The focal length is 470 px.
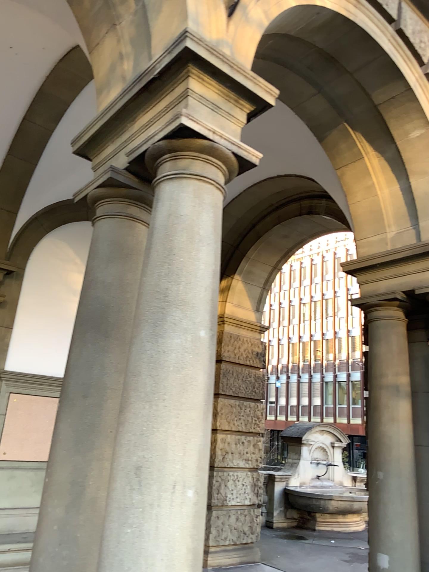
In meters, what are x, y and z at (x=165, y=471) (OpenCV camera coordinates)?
(-0.19, 0.74, 1.84)

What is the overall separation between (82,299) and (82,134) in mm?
1143

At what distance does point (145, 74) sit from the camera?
247 cm

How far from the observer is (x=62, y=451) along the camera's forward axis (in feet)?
7.76

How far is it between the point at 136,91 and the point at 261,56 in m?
1.83

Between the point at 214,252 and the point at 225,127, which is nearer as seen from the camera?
the point at 214,252

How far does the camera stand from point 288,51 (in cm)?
397

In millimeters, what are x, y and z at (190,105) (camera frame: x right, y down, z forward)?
(-116, -857, 2320)

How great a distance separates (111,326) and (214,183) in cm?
95

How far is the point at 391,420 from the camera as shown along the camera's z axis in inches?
167

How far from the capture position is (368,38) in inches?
149

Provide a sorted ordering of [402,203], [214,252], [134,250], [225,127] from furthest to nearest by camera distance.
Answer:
[402,203], [134,250], [225,127], [214,252]

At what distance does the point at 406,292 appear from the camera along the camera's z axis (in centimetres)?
436

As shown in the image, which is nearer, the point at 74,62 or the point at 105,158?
the point at 105,158

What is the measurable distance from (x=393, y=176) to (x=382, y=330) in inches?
58.8

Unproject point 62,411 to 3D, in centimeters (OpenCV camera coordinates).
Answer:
(-78, 68, 244)

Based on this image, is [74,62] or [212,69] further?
[74,62]

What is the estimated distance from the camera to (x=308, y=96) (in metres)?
4.39

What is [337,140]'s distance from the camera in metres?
4.88

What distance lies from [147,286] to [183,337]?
11.4 inches

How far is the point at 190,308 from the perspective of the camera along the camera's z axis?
2.06m

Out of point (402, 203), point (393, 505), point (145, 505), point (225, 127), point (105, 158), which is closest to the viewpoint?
point (145, 505)

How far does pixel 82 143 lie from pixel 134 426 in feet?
6.44
